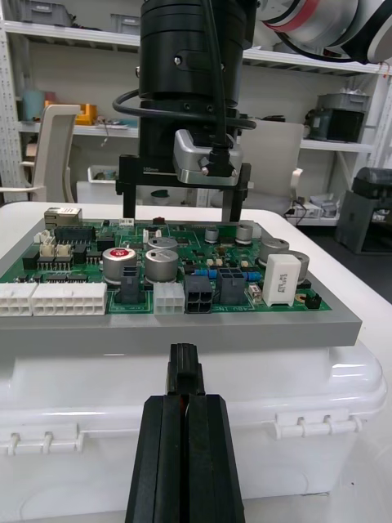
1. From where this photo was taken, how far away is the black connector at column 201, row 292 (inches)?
6.1 inches
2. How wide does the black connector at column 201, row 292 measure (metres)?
0.013 metres
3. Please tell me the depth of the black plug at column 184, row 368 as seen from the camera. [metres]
0.118 metres
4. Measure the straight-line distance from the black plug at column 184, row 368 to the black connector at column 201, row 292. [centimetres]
4.4 centimetres
